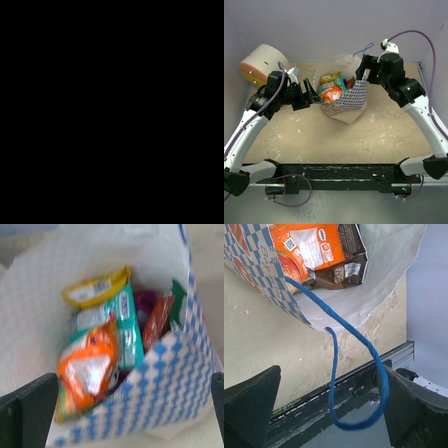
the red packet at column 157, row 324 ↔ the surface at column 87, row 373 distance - 12.4 cm
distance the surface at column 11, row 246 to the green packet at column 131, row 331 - 53.8 cm
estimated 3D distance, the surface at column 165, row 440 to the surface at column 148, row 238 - 34.0 cm
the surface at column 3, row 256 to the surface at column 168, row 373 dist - 68.3 cm
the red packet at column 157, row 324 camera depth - 37.7 cm
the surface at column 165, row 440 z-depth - 45.2 cm
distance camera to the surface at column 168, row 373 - 24.5 cm
